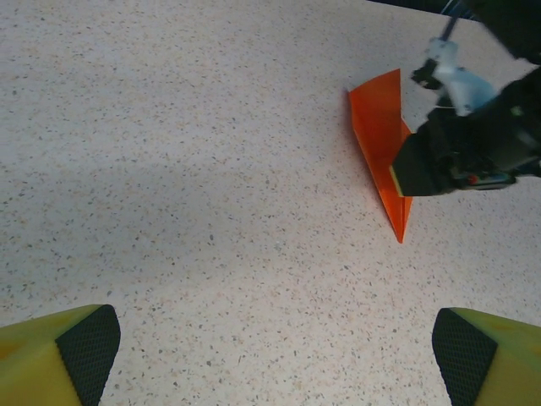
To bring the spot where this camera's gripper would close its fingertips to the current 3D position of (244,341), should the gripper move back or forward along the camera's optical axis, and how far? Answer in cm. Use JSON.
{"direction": "forward", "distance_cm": 18.0}

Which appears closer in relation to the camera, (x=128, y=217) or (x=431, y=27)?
(x=128, y=217)

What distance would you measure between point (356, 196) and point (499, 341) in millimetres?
308

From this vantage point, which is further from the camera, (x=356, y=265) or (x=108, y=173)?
(x=356, y=265)

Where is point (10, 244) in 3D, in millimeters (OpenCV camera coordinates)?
(-205, 33, 256)

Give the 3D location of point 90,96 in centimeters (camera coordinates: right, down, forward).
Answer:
(-18.4, -10.8, 33.2)

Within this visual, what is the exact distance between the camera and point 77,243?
27.0 centimetres

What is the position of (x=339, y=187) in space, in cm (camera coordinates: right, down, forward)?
(7.7, -1.7, 37.0)

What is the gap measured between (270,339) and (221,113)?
240 mm

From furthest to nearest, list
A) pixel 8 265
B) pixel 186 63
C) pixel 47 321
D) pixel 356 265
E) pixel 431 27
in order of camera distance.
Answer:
pixel 431 27 > pixel 186 63 > pixel 356 265 > pixel 8 265 > pixel 47 321

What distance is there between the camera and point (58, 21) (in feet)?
1.185

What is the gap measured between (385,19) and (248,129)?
36.5cm

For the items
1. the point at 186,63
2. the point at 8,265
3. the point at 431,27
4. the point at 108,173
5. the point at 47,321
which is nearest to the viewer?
the point at 47,321

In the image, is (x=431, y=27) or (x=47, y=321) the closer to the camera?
(x=47, y=321)

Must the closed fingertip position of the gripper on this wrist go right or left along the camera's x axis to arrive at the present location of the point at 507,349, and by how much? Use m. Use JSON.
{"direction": "right", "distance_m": 0.046}

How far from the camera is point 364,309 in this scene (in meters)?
0.315

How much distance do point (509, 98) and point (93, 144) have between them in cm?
34.9

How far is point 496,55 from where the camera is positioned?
23.80 inches

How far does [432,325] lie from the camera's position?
32.8cm

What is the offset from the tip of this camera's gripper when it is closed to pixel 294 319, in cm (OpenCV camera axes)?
(2.0, 7.0, 20.0)

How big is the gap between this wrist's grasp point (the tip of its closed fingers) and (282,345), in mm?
207

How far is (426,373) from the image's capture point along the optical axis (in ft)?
1.001

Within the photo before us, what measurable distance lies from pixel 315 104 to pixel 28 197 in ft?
1.051

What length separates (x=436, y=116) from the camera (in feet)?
0.874

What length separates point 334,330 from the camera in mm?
298

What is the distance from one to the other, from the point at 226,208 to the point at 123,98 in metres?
0.160

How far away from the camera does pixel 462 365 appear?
0.079m
